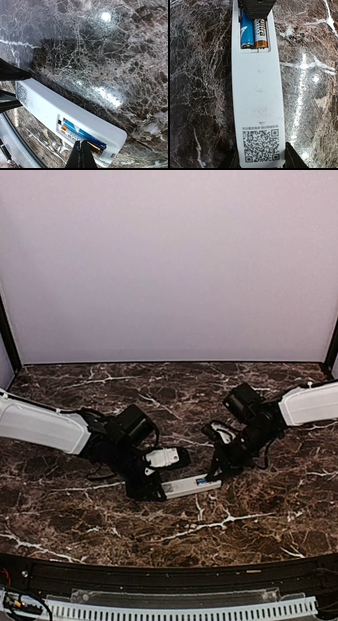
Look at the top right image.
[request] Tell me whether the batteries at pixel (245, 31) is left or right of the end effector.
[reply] left
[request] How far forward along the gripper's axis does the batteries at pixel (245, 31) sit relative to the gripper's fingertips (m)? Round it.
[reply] 0.03 metres
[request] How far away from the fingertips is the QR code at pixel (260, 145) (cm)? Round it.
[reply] 2 centimetres
